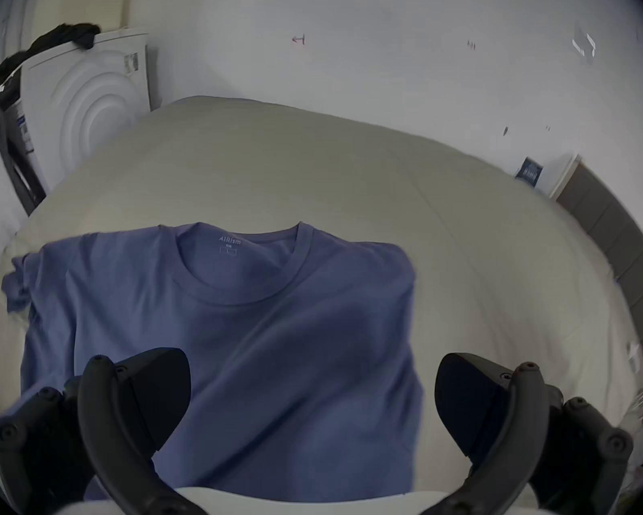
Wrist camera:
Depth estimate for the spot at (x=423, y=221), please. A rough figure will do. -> approx. 36 centimeters
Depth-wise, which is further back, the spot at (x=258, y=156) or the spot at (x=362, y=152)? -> the spot at (x=362, y=152)
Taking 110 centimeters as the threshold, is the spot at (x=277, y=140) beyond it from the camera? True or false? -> false
